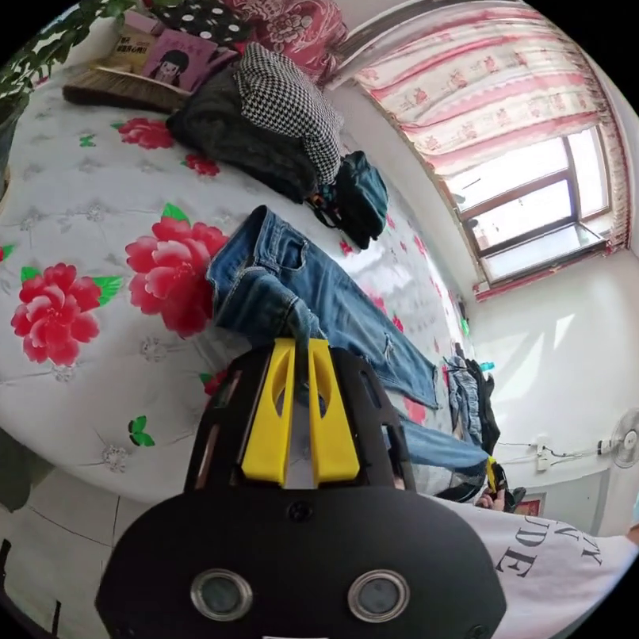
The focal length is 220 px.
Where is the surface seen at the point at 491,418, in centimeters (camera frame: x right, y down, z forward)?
(108.5, 58.3, 106.5)

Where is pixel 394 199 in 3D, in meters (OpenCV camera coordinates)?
(0.628, -1.001, 1.669)

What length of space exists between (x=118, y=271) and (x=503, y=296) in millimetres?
3260

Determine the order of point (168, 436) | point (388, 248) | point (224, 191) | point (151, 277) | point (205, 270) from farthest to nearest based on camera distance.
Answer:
point (388, 248), point (224, 191), point (205, 270), point (151, 277), point (168, 436)

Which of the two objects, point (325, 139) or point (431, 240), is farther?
point (431, 240)

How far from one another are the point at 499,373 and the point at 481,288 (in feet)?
3.35

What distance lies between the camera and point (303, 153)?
499 millimetres

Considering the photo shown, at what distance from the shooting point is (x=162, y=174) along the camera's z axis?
32.5 cm

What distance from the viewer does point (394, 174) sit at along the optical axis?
1671 mm

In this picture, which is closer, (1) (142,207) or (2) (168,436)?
(2) (168,436)

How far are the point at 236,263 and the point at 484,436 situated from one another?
152.4cm

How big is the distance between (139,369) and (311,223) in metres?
0.58

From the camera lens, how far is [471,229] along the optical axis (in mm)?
2139

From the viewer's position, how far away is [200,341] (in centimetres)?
30.4

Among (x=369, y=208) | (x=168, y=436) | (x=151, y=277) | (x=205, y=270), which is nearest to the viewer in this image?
(x=168, y=436)

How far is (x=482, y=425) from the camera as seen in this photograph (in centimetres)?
103.8

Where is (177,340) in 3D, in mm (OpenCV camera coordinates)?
(-203, 27, 278)

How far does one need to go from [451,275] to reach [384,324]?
7.440 feet

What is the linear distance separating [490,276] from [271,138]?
2.76 meters

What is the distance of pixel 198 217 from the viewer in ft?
1.19

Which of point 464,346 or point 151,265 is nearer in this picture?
point 151,265

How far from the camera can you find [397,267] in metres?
1.10

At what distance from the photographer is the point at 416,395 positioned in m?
0.76
